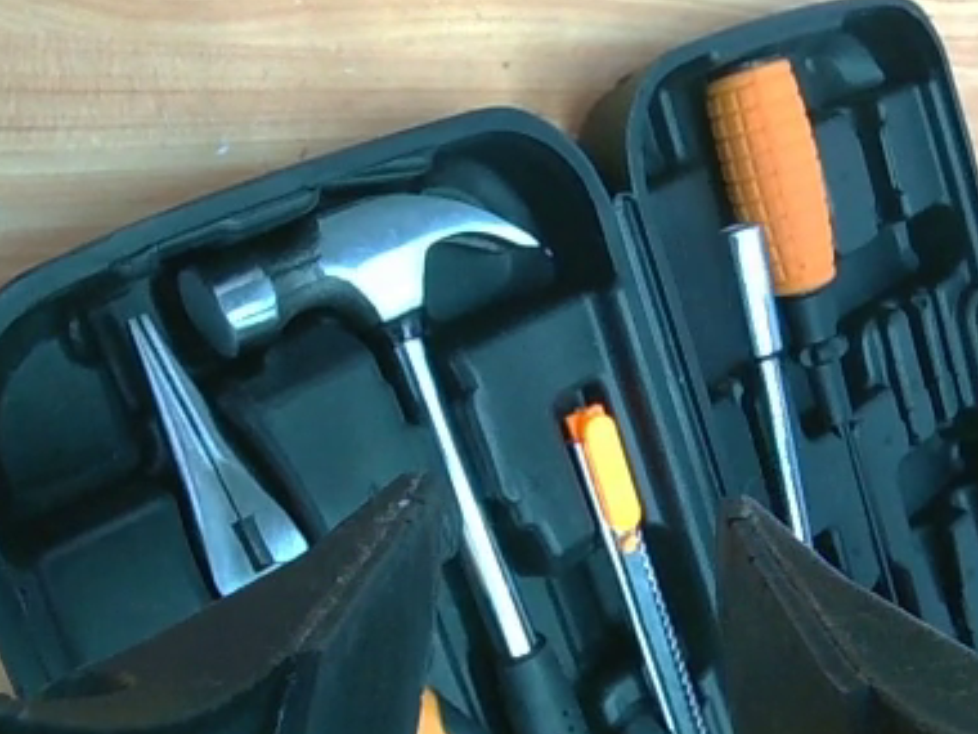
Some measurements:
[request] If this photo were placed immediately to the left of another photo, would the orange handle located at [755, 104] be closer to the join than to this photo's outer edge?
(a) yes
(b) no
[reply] (a) yes
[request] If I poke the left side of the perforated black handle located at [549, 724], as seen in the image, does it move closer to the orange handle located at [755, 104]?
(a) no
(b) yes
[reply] (b) yes
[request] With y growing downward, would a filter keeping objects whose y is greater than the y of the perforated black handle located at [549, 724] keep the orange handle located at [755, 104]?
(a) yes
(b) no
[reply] (b) no
